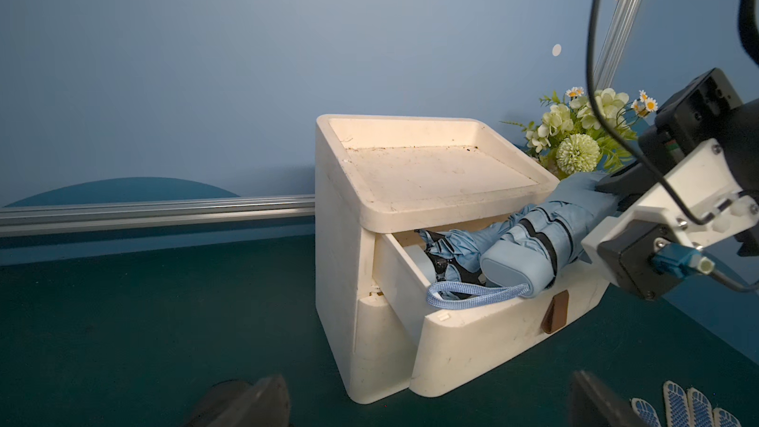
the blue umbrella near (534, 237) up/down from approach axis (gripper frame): Down 46 mm.
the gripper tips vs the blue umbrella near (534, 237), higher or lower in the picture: Lower.
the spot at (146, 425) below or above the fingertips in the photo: Below.
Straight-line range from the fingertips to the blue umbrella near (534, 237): 165 mm.
